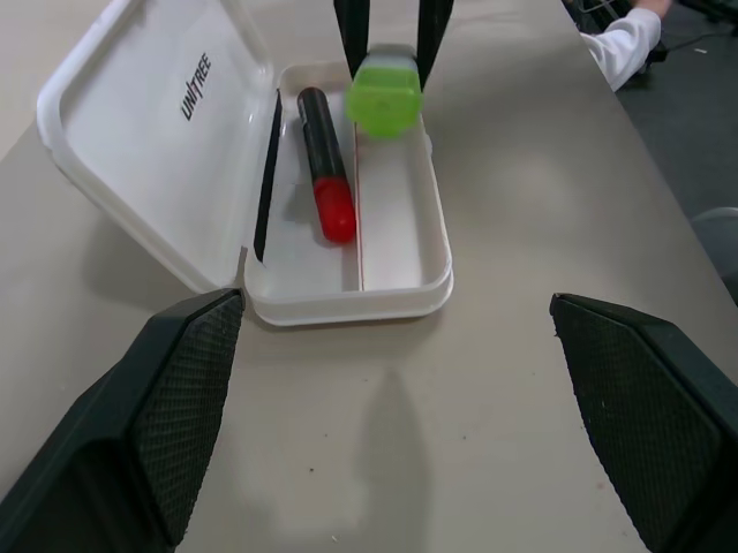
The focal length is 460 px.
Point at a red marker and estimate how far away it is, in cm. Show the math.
Position in the image: (323, 163)
Endpoints: (311, 169), (342, 162)
Span in pixels = √((342 - 311)² + (169 - 162)²) = 32 px
Physical span ≈ 1.6 cm
Distance = focal length · physical span / span in pixels = 460 · 1.6 / 32 = 23.0 cm
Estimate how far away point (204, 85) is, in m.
0.205
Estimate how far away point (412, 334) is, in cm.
18.7
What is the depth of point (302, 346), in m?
0.188
